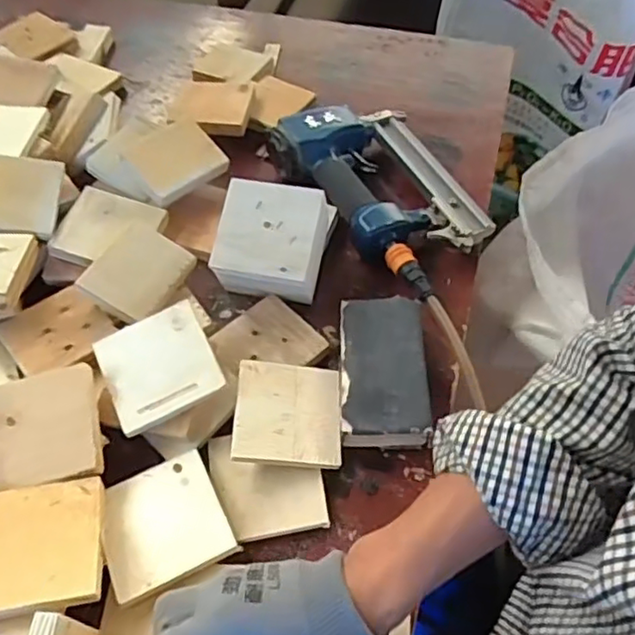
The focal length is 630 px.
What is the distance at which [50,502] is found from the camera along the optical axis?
0.46 meters

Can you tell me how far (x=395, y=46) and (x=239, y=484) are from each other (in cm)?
64.9

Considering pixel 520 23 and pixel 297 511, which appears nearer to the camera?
pixel 297 511

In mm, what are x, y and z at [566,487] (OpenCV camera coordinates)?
(149, 102, 374)

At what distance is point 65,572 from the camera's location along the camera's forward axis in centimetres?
42.9

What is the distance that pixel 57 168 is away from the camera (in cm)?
63.4

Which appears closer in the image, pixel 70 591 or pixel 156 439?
pixel 70 591

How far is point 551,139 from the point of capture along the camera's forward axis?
124.0cm

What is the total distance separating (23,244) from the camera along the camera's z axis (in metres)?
0.59

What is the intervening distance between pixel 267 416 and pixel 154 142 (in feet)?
1.09

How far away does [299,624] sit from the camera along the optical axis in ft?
1.18

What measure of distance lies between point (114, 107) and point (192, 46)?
215mm

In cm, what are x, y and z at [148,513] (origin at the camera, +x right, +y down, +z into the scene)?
(-13.0, 15.1, 48.3)

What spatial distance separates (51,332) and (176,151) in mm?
235

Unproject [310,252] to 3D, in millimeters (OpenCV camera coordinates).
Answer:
(-7, -58, 559)

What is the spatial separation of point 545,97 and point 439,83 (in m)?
0.48

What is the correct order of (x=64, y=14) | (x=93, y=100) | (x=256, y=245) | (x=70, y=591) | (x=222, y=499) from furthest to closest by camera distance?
1. (x=64, y=14)
2. (x=93, y=100)
3. (x=256, y=245)
4. (x=222, y=499)
5. (x=70, y=591)

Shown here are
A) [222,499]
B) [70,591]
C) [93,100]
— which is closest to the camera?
[70,591]

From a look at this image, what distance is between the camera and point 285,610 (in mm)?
361

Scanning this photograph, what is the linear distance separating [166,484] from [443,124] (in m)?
0.53

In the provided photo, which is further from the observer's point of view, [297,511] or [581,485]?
[297,511]

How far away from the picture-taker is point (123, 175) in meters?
0.65

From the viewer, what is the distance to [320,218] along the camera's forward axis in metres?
0.57
